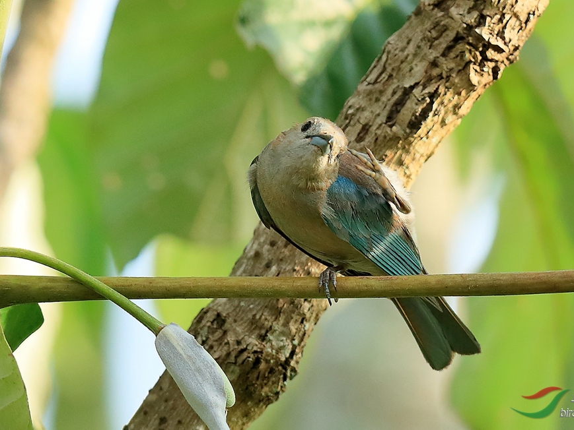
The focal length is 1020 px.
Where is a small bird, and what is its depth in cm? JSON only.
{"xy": [350, 224], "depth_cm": 50.3}
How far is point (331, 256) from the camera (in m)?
0.51
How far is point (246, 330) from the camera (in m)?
0.46
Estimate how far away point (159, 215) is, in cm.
62.3
